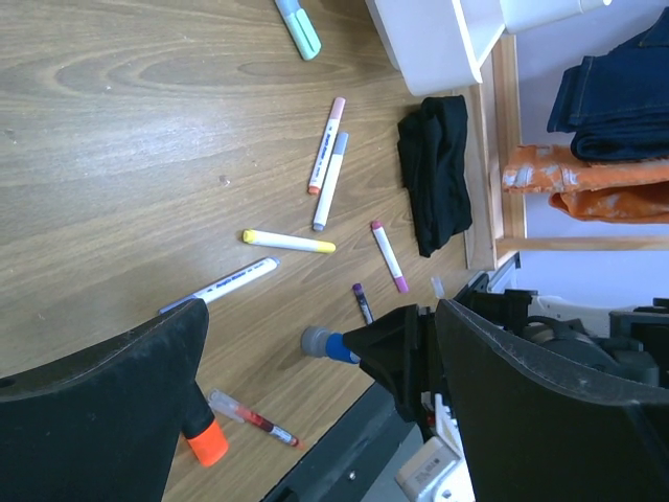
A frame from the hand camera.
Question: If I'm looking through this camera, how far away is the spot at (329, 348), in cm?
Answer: 42.1 centimetres

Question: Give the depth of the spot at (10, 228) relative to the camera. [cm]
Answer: 24.2 centimetres

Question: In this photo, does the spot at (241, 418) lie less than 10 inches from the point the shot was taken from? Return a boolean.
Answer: False

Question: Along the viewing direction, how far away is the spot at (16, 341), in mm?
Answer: 246 millimetres

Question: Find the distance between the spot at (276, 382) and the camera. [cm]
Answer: 41.2 centimetres

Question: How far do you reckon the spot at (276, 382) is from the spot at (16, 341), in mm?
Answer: 226 millimetres

